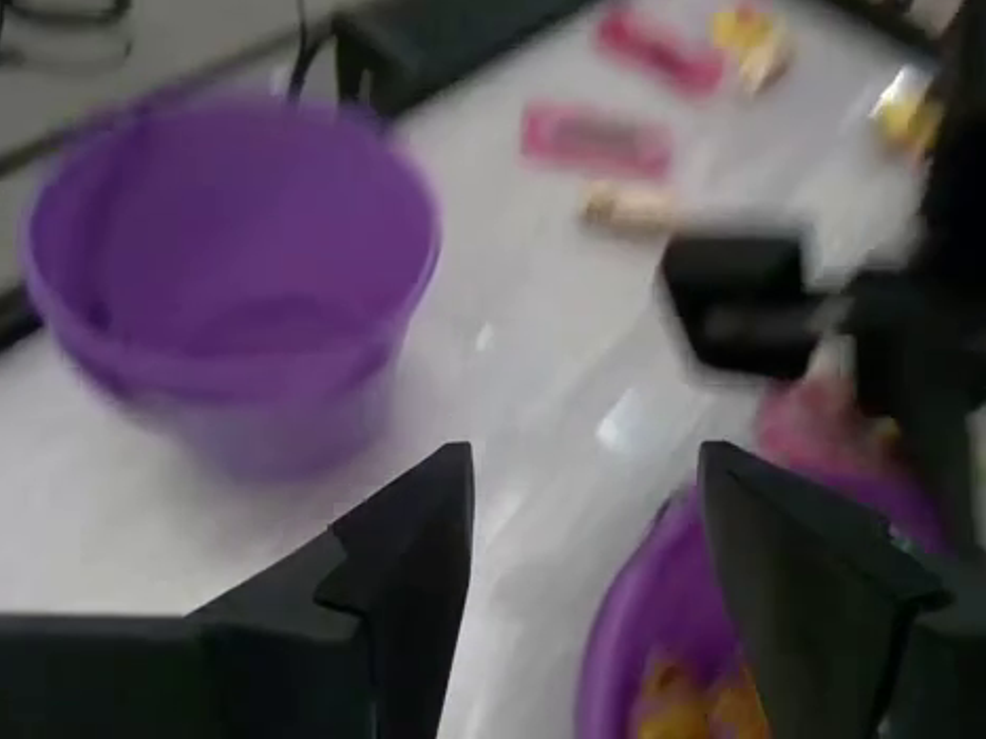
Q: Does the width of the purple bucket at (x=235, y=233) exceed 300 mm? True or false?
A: false
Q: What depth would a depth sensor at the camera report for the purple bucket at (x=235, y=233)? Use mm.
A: 327
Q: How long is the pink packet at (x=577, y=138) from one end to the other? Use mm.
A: 109
